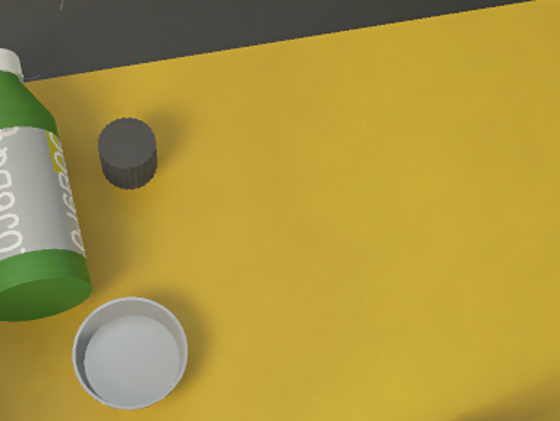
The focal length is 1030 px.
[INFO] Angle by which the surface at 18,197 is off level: 5°
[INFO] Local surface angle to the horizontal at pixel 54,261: 29°
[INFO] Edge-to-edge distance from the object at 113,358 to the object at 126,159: 2.7 inches
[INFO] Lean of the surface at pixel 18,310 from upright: 0°
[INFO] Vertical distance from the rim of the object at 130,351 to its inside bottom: 0.6 inches
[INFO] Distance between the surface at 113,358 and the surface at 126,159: 4.1 inches
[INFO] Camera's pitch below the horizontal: 66°
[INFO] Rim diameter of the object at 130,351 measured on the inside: 2.1 inches
